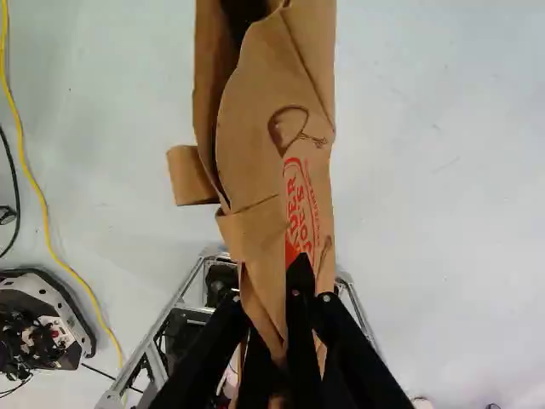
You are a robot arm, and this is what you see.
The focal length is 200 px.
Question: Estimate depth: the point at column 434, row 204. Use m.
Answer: Its depth is about 0.705 metres.

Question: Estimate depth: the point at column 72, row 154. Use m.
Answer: Its depth is about 0.672 metres.

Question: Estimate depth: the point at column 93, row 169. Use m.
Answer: Its depth is about 0.691 metres.

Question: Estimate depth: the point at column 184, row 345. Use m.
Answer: Its depth is about 0.448 metres.

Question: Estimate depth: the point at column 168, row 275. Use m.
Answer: Its depth is about 0.850 metres.

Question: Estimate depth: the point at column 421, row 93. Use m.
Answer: Its depth is about 0.576 metres.

